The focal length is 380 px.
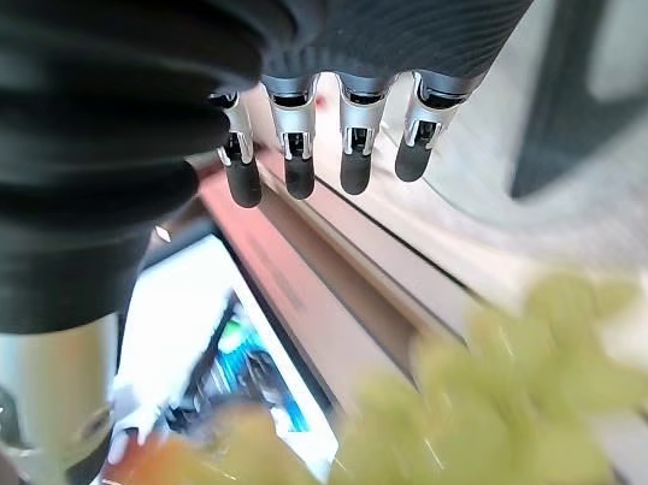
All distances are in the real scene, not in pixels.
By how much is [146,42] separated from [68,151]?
0.048 feet

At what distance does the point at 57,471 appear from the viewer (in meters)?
0.112

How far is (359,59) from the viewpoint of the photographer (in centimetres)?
8.0

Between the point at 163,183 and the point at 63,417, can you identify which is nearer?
the point at 163,183

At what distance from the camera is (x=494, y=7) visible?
6.8 cm

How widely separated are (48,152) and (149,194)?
0.043 feet

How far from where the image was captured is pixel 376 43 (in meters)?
0.074

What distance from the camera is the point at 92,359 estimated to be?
0.213 ft

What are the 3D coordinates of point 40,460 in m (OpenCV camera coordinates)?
(-0.083, 0.064, 0.107)

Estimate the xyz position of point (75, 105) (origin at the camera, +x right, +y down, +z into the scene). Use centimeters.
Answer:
(-2.6, -1.4, 4.2)

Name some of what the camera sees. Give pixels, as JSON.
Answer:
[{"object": "grapes", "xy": [479, 450]}]

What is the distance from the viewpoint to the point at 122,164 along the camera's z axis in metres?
0.048

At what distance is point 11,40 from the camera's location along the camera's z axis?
0.123 ft

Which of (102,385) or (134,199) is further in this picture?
(102,385)

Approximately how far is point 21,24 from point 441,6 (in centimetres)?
5.8

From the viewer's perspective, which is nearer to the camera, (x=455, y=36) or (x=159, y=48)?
(x=159, y=48)

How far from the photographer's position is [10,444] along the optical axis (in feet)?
0.333
